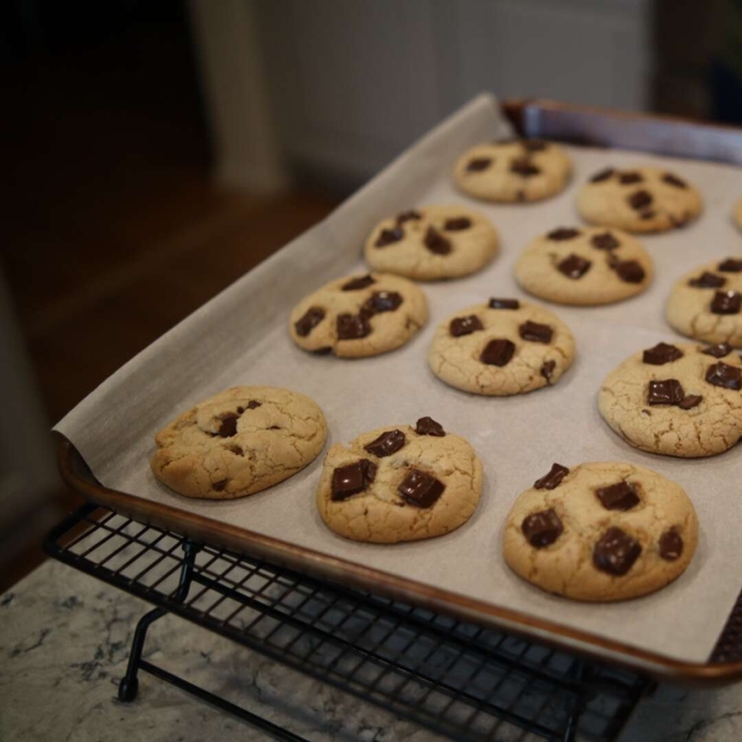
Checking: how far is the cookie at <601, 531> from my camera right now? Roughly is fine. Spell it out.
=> twenty-three inches
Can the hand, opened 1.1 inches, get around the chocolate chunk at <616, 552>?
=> yes
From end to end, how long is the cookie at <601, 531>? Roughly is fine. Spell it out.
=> three inches
